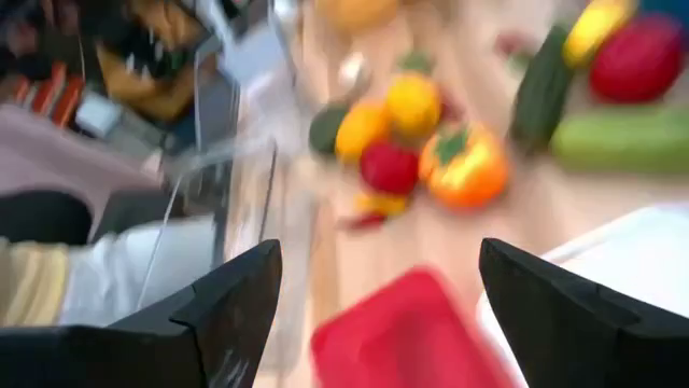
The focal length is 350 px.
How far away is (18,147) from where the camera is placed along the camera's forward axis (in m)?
1.036

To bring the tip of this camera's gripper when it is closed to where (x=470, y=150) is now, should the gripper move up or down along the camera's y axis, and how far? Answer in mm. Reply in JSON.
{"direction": "up", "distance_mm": 58}

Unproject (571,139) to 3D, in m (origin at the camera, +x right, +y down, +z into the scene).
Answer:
(0.185, -0.048, 0.292)

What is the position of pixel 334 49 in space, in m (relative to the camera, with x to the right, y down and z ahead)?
(-0.025, -0.234, 0.557)

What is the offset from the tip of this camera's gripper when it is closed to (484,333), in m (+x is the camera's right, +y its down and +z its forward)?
(0.094, 0.088, 0.162)

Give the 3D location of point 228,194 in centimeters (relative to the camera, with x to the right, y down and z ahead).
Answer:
(-18.2, -0.3, 52.6)

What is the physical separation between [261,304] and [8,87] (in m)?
1.688

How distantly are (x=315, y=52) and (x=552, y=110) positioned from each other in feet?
1.284

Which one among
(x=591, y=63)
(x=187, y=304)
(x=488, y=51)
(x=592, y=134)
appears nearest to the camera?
(x=187, y=304)

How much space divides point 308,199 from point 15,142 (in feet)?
3.638

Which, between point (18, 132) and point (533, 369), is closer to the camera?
point (533, 369)

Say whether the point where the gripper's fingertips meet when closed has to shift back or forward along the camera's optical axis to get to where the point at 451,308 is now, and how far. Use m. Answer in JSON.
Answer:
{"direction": "forward", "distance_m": 0.174}

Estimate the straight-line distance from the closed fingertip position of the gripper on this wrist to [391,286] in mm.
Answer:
206

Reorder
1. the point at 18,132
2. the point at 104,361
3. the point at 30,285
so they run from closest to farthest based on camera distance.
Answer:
the point at 104,361, the point at 30,285, the point at 18,132

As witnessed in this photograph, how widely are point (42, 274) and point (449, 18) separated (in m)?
0.643

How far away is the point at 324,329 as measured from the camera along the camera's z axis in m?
0.303

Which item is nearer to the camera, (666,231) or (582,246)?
(666,231)

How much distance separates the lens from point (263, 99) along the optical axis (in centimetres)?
59.1

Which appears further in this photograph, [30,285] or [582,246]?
[30,285]

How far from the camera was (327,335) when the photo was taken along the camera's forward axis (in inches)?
11.84

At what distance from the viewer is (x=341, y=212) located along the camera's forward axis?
0.415 m

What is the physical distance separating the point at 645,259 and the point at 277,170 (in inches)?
16.16

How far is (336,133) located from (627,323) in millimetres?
372

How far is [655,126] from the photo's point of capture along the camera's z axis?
25.8 cm

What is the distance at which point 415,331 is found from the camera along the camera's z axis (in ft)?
0.937

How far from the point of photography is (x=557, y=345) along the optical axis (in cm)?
7.3

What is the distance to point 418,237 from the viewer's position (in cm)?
35.6
